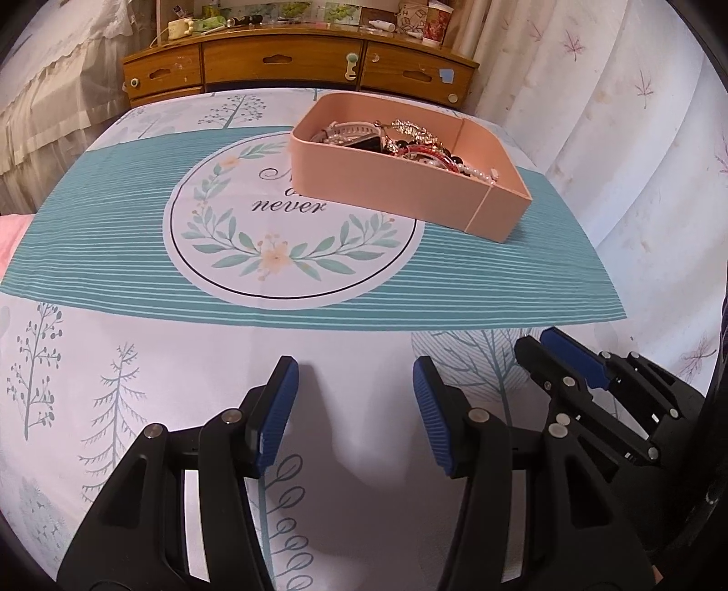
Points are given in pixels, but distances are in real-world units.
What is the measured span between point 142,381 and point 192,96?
435 millimetres

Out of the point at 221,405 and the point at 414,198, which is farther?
the point at 414,198

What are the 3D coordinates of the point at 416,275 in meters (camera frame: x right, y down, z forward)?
(0.037, -0.008, 0.173)

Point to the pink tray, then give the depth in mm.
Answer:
(391, 181), 178 mm

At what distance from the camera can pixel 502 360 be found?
0.489ft

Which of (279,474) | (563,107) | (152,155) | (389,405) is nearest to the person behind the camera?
(279,474)

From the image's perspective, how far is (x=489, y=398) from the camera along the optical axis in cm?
13.5

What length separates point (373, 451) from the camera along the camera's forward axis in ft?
0.372

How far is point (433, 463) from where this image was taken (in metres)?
0.113

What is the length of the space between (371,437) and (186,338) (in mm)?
107

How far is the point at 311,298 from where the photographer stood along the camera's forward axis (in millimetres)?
153

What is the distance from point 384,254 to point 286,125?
0.199m

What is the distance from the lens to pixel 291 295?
0.152 meters

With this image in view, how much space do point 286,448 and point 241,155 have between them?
23.6cm

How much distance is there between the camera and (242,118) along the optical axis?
0.862ft

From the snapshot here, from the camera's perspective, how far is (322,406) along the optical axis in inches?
4.80

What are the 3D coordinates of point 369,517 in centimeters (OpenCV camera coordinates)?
(0.5, 10.3, 9.5)
